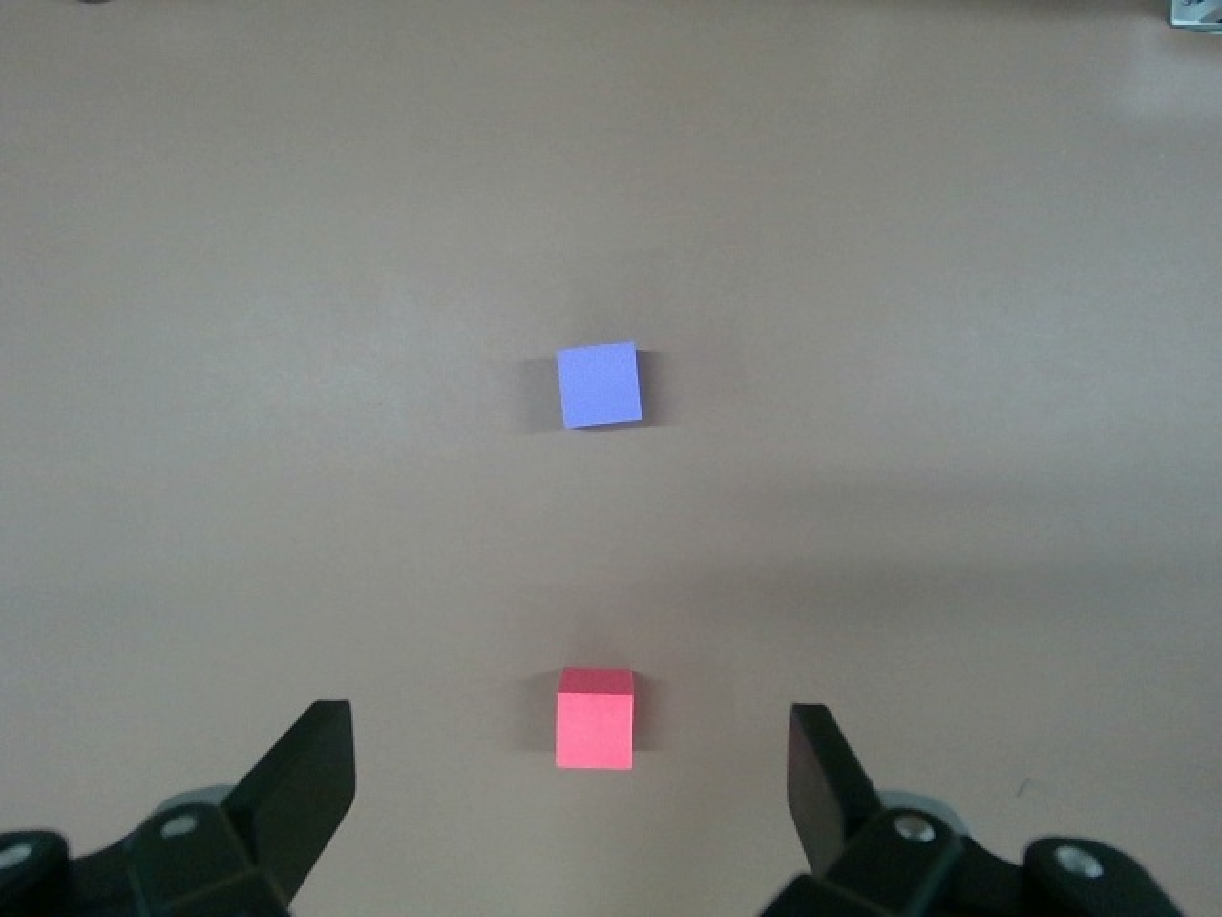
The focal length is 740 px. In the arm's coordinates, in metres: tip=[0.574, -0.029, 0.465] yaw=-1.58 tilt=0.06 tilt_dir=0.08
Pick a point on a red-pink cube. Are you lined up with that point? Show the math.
Red-pink cube: pixel (594, 721)
Where the gripper would land: (609, 524)
Error right in the picture ≈ -0.013 m
Error up in the picture ≈ -0.151 m
Picture right, in the arm's axes = (cos(yaw), sin(yaw)) = (cos(-1.58), sin(-1.58)) = (-0.009, -1.000)
Picture up, in the arm's axes = (-sin(yaw), cos(yaw)) = (1.000, -0.009)
Move = error right × picture right + error up × picture up = -0.013 × (-0.009, -1.000) + (-0.151) × (1.000, -0.009) = (-0.151, 0.014) m
Goal = tip + move = (0.574, -0.029) + (-0.151, 0.014) = (0.423, -0.015) m
Length of the move = √((-0.151)² + 0.014²) = 0.152 m
Lined up (within 0.02 m)? 0.152 ≥ 0.02, so no
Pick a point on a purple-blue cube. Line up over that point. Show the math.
Purple-blue cube: pixel (600, 384)
Where the gripper would land: (609, 524)
Error right in the picture ≈ -0.004 m
Error up in the picture ≈ 0.113 m
Picture right, in the arm's axes = (cos(yaw), sin(yaw)) = (cos(-1.58), sin(-1.58)) = (-0.009, -1.000)
Picture up, in the arm's axes = (-sin(yaw), cos(yaw)) = (1.000, -0.009)
Move = error right × picture right + error up × picture up = -0.004 × (-0.009, -1.000) + 0.113 × (1.000, -0.009) = (0.113, 0.003) m
Goal = tip + move = (0.574, -0.029) + (0.113, 0.003) = (0.687, -0.026) m
Length of the move = √(0.113² + 0.003²) = 0.113 m
Lined up to begin with (within 0.02 m)? 0.113 ≥ 0.02, so no
